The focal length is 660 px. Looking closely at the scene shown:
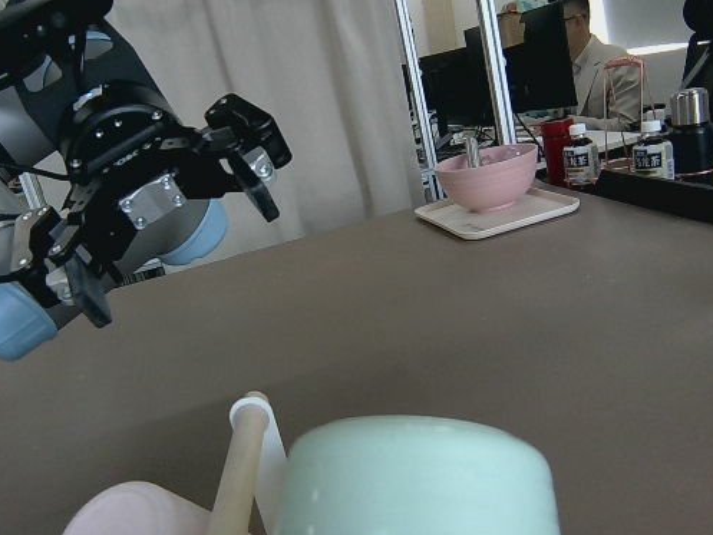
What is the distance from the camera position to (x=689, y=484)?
1.465ft

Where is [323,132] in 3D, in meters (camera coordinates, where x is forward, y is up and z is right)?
(1.985, 0.403, -0.099)

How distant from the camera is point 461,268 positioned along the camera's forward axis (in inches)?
38.70

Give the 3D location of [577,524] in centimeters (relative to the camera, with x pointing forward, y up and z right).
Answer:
(43.5, -16.8, 14.4)

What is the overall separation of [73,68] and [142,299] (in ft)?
3.083

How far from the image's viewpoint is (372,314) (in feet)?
2.907

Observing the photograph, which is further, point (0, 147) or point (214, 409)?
point (214, 409)

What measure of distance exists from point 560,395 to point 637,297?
8.68 inches

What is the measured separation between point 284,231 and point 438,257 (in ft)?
3.370

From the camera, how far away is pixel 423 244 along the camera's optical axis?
1158mm

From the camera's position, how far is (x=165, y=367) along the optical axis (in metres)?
0.875

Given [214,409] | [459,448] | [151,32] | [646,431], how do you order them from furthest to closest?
[151,32], [214,409], [646,431], [459,448]

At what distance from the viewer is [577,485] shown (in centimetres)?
47.2

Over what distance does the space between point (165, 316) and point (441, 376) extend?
59.6cm

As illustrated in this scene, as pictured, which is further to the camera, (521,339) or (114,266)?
(521,339)

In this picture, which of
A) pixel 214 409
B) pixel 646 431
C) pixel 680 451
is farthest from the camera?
pixel 214 409

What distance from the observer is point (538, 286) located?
850 millimetres

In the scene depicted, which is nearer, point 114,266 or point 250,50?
point 114,266

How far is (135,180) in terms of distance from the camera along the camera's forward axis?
0.325 metres

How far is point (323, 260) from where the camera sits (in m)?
1.220

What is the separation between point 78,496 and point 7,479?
0.389 ft

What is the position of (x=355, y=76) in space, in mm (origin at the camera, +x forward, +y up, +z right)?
(1953, 561, -5)

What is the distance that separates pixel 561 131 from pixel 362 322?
2.360 ft
